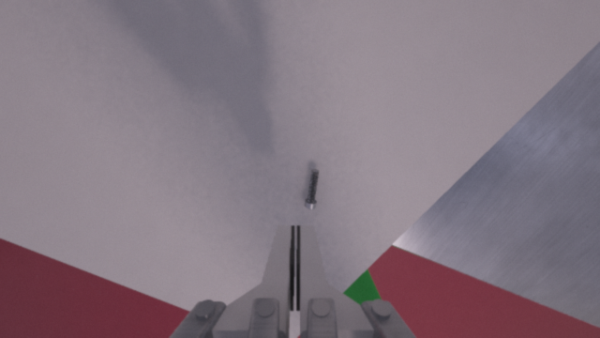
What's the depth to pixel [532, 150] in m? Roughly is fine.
0.14 m.
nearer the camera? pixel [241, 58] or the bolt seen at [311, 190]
Pixel [241, 58].
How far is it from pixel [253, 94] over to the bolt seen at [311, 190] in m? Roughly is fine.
0.07 m.
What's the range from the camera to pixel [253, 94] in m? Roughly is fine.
0.12 m.
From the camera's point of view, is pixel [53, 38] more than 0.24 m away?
Nope.
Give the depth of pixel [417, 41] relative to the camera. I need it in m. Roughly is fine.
0.11 m.
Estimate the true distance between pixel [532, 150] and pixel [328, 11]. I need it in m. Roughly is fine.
0.16 m.
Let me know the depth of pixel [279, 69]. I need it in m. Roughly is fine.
0.11 m.
